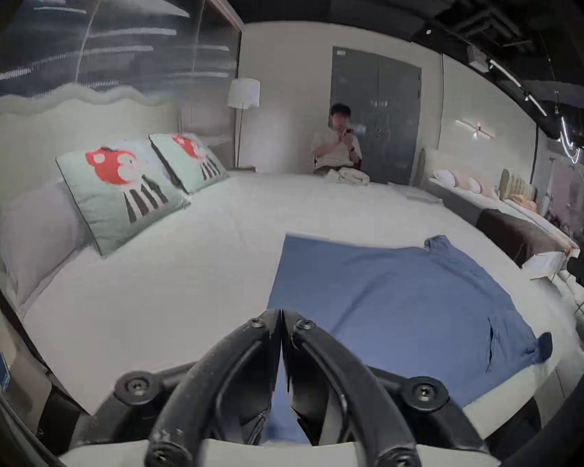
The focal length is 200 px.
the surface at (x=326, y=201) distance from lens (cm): 85
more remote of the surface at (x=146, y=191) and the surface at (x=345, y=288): surface at (x=146, y=191)
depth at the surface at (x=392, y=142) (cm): 253
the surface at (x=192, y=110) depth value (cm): 147
